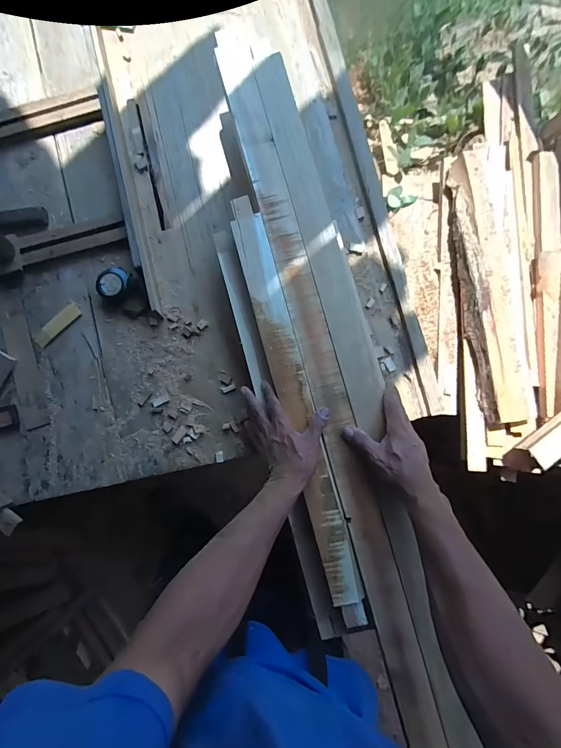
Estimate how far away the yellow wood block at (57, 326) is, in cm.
66.1
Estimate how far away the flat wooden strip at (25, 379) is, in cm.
65.8
